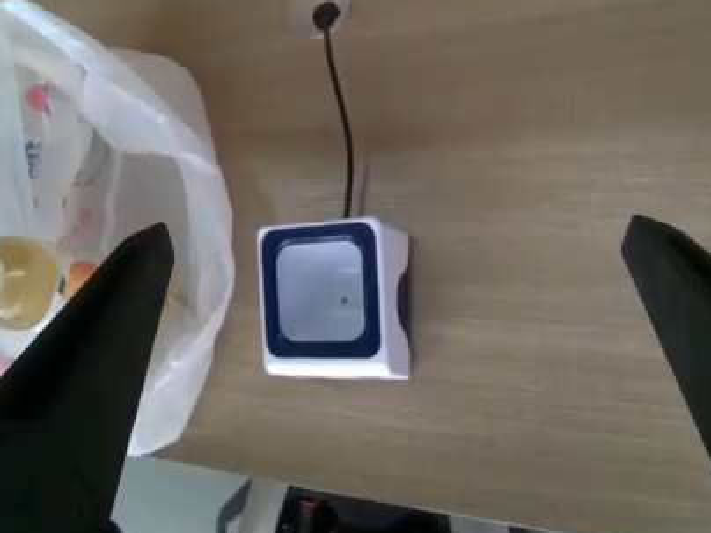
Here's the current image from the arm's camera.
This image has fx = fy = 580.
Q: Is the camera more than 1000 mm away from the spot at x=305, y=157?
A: no
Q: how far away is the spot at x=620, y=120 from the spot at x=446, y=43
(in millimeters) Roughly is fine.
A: 128
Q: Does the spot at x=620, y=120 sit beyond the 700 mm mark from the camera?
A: no
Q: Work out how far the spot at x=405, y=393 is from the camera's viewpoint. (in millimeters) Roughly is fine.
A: 363
